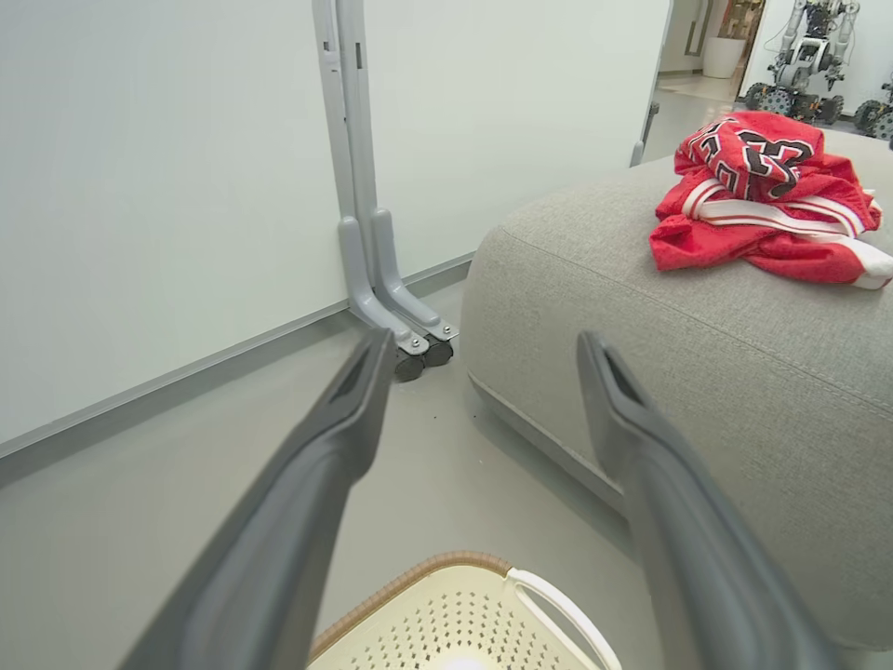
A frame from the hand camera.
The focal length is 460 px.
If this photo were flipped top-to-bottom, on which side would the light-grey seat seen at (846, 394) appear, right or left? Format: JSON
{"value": "right"}
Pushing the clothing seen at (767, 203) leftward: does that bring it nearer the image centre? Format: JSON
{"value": "yes"}
